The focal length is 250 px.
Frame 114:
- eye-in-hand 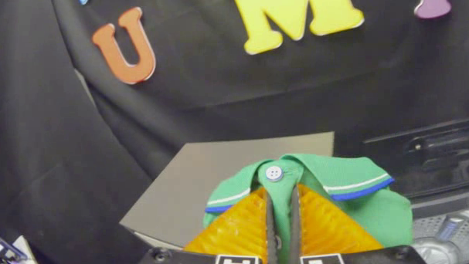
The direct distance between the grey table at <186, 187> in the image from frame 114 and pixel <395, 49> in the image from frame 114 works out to 0.71 m.
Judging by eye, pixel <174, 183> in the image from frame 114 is 0.52 m from the camera.
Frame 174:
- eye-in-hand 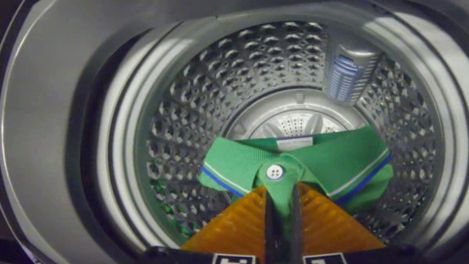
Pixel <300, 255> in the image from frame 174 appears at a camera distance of 0.09 m.
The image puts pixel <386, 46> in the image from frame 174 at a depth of 0.14 m.
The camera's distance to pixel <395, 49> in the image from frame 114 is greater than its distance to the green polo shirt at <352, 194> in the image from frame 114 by 0.47 m.
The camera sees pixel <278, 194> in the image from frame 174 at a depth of 0.14 m.
